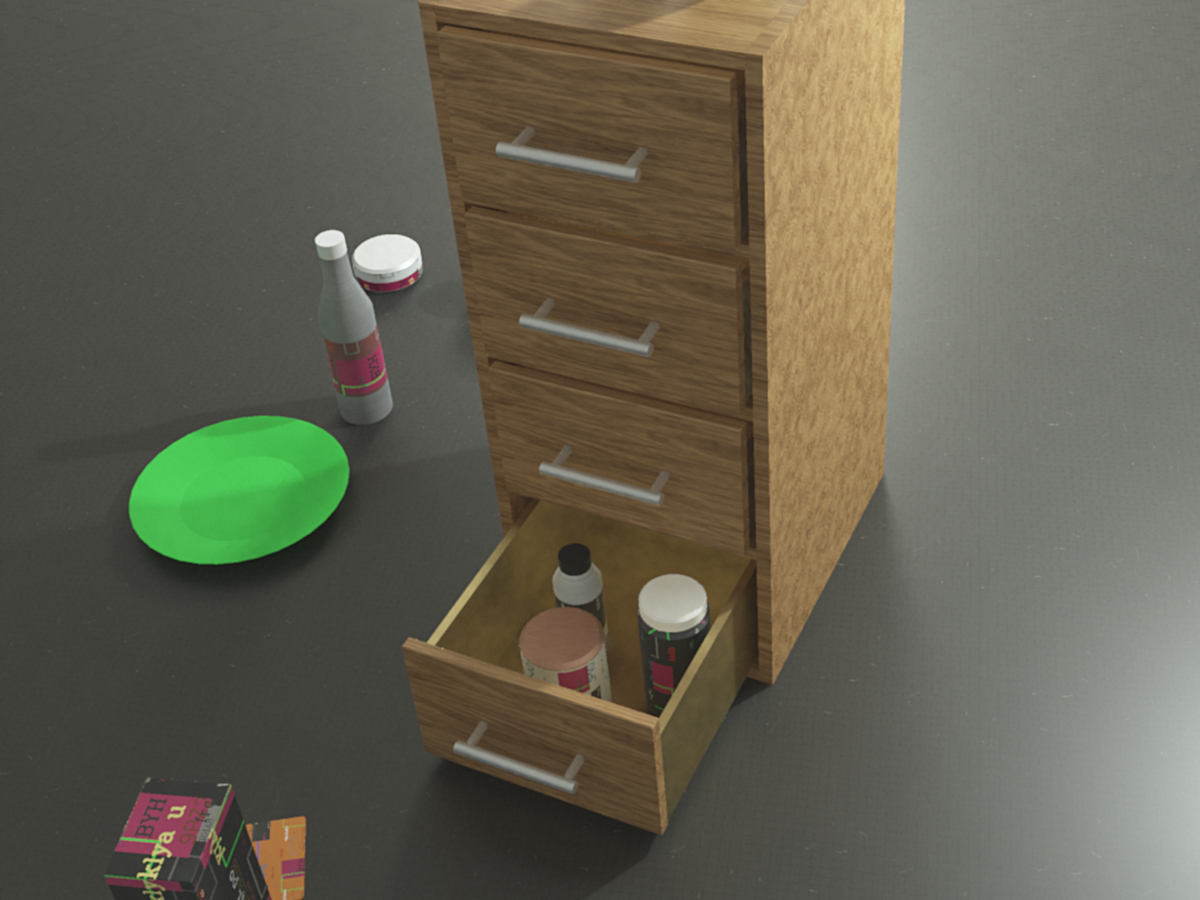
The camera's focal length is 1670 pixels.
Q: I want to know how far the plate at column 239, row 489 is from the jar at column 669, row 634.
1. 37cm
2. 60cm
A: 2. 60cm
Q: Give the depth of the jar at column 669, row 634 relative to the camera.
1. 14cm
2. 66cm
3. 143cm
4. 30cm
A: 3. 143cm
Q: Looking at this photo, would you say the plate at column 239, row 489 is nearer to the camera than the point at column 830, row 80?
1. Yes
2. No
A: 2. No
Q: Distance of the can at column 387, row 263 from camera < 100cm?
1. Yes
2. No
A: 2. No
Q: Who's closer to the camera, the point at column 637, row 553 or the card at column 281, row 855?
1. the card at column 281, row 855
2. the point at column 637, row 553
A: 1. the card at column 281, row 855
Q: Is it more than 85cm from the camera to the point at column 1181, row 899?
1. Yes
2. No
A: 1. Yes
